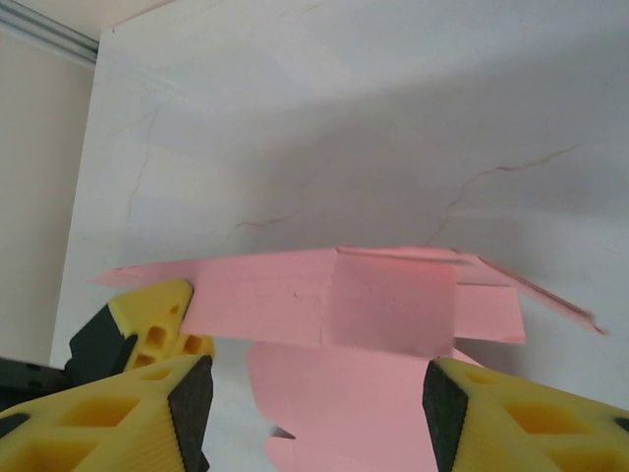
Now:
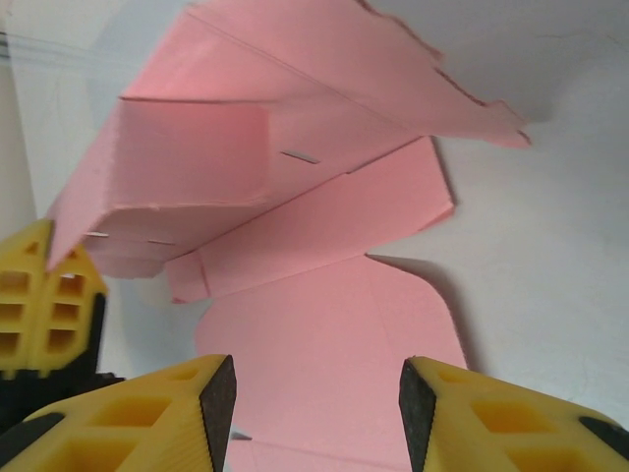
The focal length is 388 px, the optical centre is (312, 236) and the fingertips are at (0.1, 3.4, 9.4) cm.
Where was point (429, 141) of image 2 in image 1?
[516, 290]
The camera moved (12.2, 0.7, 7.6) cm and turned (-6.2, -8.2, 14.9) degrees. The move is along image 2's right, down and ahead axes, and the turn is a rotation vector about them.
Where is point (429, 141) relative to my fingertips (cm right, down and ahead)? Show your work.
In image 1: (516, 290)
Lens distortion: small
With the camera's turn undone = (516, 290) rotated by (6.2, 8.2, -14.9) degrees = (595, 184)
Parallax in x = 595 - 429 = 166 px
Pixels from centre = 595 - 312 = 283 px
Depth = (focal length · move right - pixels from centre · move ahead) / parallax = (388 · 12.2 - 283 · 7.6) / 166 = (4733.6 - 2150.8) / 166 = 2582.8 / 166 = 15.6 cm
Right of the camera = (x - centre x) · depth / focal length = (429 - 312) · 15.6 / 388 = 4.7 cm
Down from the camera = (y - centre y) · depth / focal length = (141 - 236) · 15.6 / 388 = -3.8 cm
Offset = (right, down, depth) - fingertips = (4.7, -3.8, 15.6) - (0.1, 3.4, 9.4) = (4.6, -7.2, 6.2) cm
Would the fingertips close on that exact spot? no
